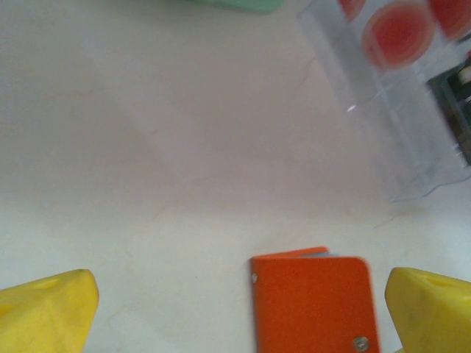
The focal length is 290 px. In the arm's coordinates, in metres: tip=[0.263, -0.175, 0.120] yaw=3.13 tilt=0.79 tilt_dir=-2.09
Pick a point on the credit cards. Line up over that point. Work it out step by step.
Credit cards: pixel (315, 305)
Where the gripper would land: (169, 262)
Error right in the image ~ 0.085 m
Error up in the image ~ -0.028 m
Image right, in the arm's axes = (cos(yaw), sin(yaw)) = (cos(3.13), sin(3.13)) = (-1.000, 0.012)
Image up, in the arm's axes = (-sin(yaw), cos(yaw)) = (-0.012, -1.000)
Move = error right * image right + error up * image up = 0.085 * (-1.000, 0.012) + (-0.028) * (-0.012, -1.000) = (-0.085, 0.029) m
Goal = tip + move = (0.263, -0.175) + (-0.085, 0.029) = (0.178, -0.146) m
Length of the move = sqrt((-0.085)**2 + 0.029**2) = 0.090 m
Lined up before moving (within 0.02 m)? 0.090 >= 0.02, so no
